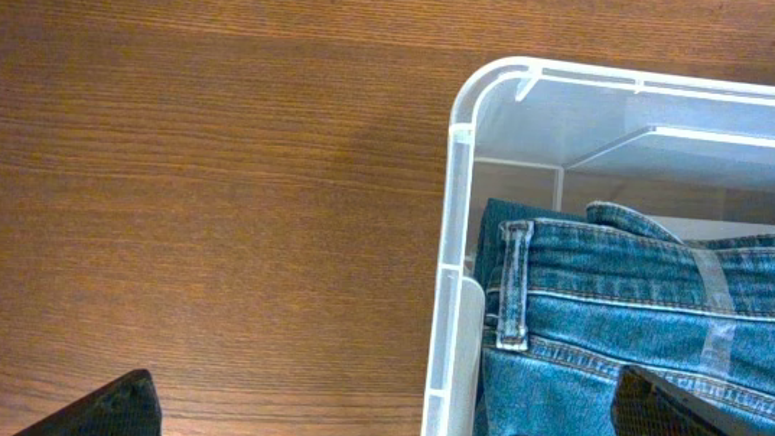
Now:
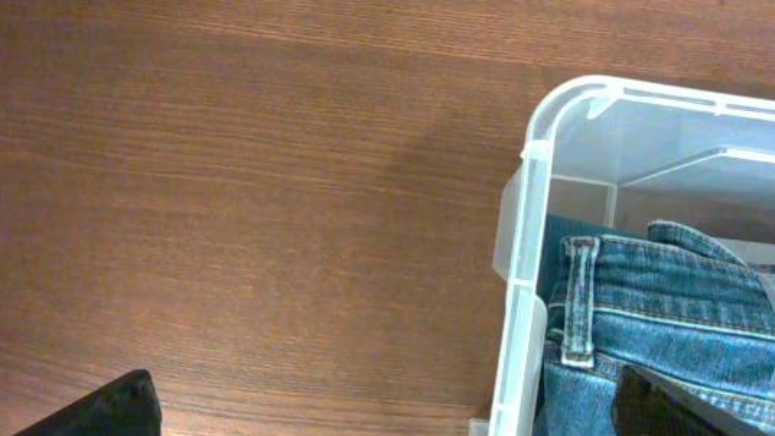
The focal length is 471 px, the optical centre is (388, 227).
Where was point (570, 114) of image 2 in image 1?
[494, 97]
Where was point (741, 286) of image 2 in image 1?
[674, 263]
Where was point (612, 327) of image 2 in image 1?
[546, 309]
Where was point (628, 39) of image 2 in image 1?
[571, 22]
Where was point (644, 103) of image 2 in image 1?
[565, 83]
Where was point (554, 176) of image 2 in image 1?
[495, 161]
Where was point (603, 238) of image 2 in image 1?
[537, 222]
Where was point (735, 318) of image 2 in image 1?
[666, 295]
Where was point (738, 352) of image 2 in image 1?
[669, 329]
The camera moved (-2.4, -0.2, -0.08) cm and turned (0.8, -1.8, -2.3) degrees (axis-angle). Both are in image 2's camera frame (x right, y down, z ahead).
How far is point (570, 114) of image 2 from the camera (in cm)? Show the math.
Match in image 1: (494, 97)
Lens distortion: small
Without the rotation = (494, 97) rotated by (-0.8, 1.8, 2.3) degrees = (514, 108)
Shift in x = 514 − 570 = -56 px
Pixels from centre = 514 − 388 = 126 px
Depth = (focal length × move right − pixels from centre × move ahead) / shift = (471 × (-2.4) − 126 × (-0.08)) / (-56) = (-1130.4 − (-10.08)) / (-56) = -1120.32 / (-56) = 20.0 cm
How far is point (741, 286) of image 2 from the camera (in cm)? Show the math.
Match in image 1: (674, 263)
Lens distortion: small
Without the rotation = (674, 263) rotated by (-0.8, 1.8, 2.3) degrees = (693, 282)
Shift in x = 693 − 741 = -48 px
Pixels from centre = 693 − 388 = 305 px
Depth = (focal length × move right − pixels from centre × move ahead) / shift = (471 × (-2.4) − 305 × (-0.08)) / (-48) = (-1130.4 − (-24.4)) / (-48) = -1106 / (-48) = 23.0 cm
